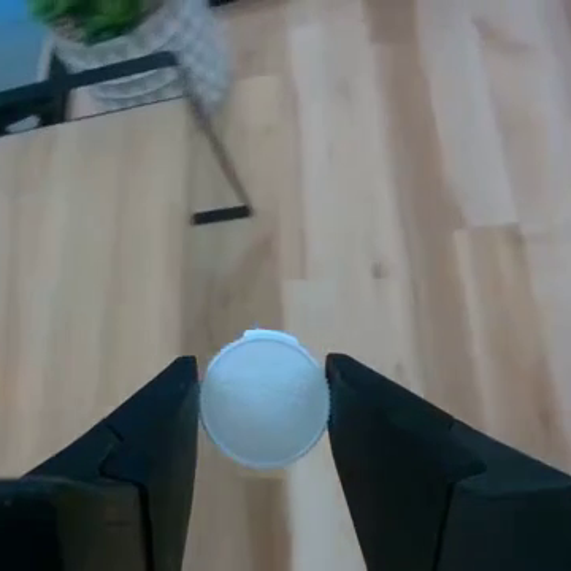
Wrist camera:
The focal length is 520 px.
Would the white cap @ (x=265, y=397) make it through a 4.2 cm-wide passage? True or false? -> true
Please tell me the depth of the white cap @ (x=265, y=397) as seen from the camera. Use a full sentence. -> The distance from the camera to the white cap @ (x=265, y=397) is 10.0 cm.
